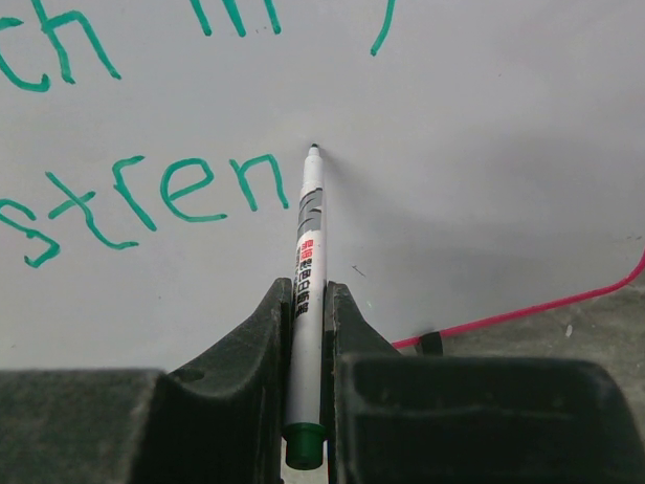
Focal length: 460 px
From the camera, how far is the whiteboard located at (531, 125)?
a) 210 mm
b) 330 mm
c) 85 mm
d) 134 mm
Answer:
a
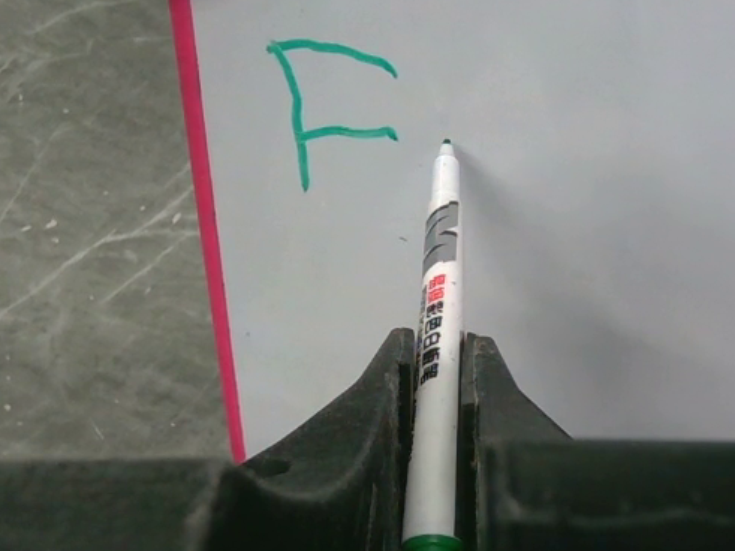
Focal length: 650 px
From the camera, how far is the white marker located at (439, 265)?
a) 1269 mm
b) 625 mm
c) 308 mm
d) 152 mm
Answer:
d
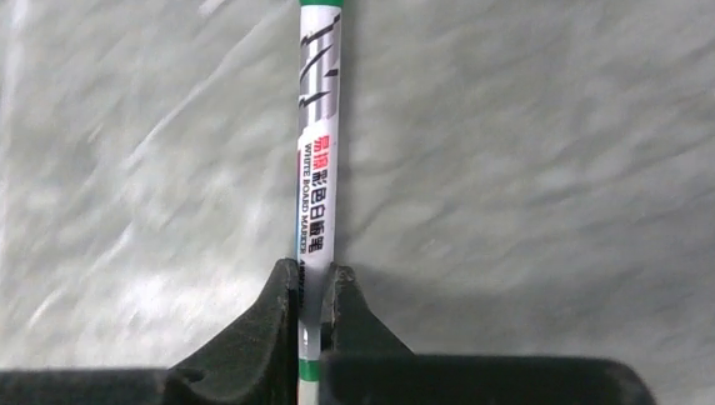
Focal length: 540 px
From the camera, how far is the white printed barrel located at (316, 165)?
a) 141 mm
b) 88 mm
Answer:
a
